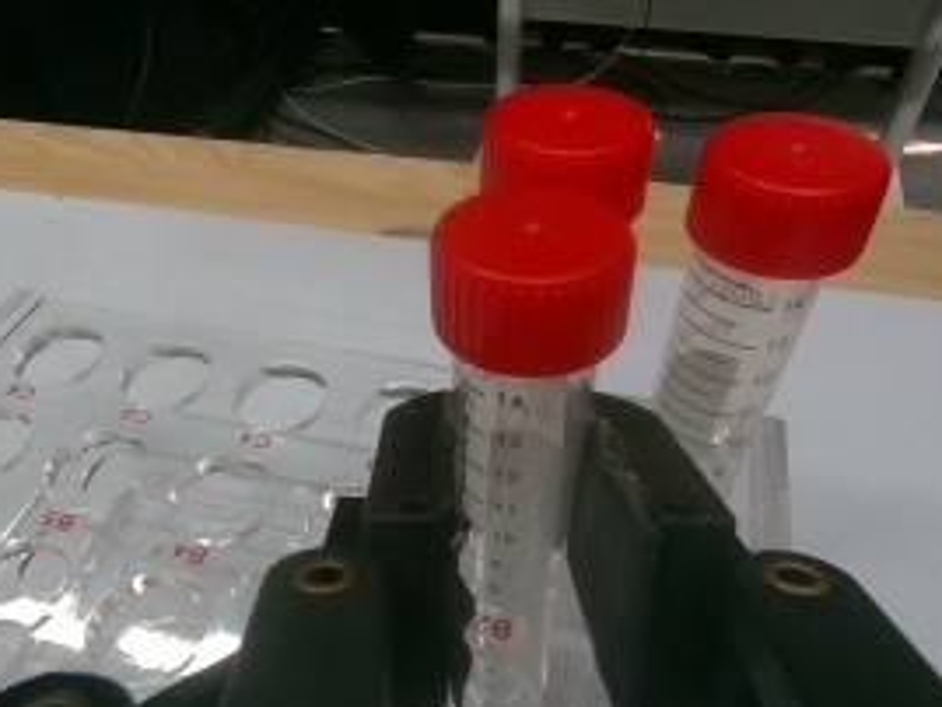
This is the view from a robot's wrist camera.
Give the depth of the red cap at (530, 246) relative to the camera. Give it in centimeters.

roughly 6.1cm

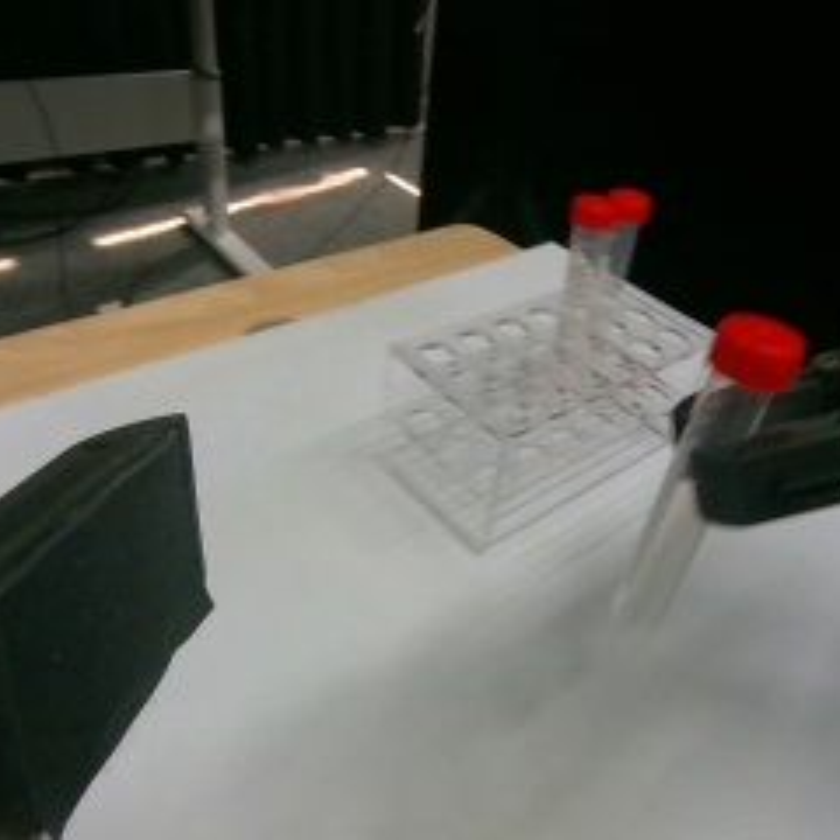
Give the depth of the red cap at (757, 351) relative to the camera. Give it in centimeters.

roughly 17.7cm

